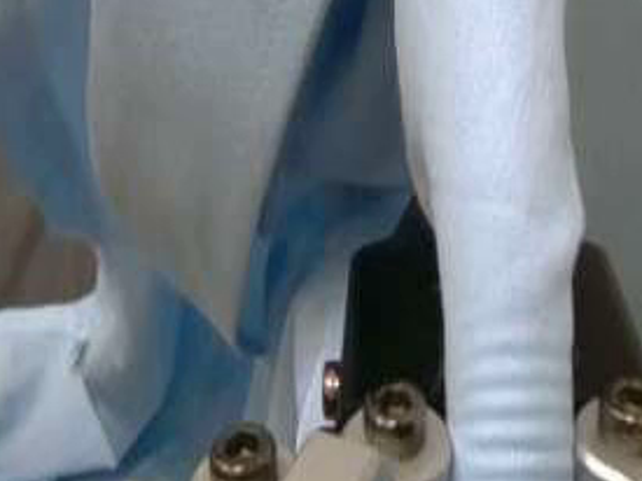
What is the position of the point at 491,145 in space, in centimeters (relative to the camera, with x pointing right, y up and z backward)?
(2.2, 0.9, -9.6)

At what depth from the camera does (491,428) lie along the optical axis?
0.09 m

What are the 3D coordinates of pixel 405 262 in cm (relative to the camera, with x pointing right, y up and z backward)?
(1.4, -0.3, -12.1)

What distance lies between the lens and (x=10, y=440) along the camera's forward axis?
0.53m

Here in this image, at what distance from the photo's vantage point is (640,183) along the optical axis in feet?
2.24

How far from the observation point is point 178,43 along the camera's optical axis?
0.13 meters

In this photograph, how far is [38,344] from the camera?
54.4cm

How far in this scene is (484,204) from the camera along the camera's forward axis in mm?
96

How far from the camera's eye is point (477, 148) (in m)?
0.10

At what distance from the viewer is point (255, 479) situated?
9.3cm

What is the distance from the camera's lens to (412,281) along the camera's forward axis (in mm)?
119
